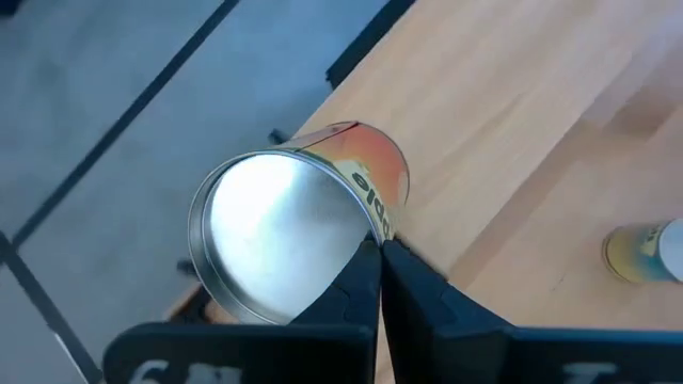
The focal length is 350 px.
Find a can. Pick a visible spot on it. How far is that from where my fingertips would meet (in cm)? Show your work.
Where the fingertips would meet: at (376, 255), depth ≈ 11.0 cm
Can: at (641, 245), depth ≈ 34.1 cm
Forward = object depth - fingertip depth = 34.1 - 11.0 = 23.1 cm
Right of the fingertips ≈ 28.7 cm
Down from the fingertips ≈ 3.1 cm
Total distance = √(forward² + right² + down²) = √(23.1² + 28.7² + 3.1²) = 37.0 cm
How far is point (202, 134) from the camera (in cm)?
160.1
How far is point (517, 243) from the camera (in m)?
0.426
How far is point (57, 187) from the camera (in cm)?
171.5
